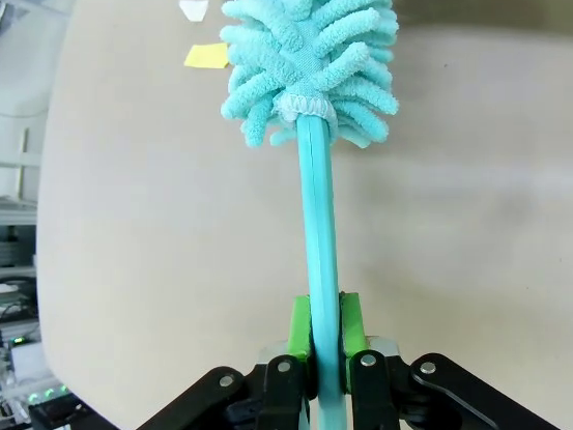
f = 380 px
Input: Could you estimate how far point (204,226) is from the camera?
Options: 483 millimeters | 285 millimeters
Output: 285 millimeters
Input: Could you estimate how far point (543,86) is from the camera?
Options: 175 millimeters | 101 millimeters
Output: 175 millimeters
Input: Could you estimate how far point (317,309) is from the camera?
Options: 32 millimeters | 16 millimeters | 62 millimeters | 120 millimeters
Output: 120 millimeters
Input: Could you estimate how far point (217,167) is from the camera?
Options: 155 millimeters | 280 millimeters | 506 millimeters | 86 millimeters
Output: 280 millimeters
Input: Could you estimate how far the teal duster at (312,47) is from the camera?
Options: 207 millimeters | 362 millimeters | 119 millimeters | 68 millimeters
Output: 119 millimeters
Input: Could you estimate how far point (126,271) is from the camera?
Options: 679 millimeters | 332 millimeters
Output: 332 millimeters
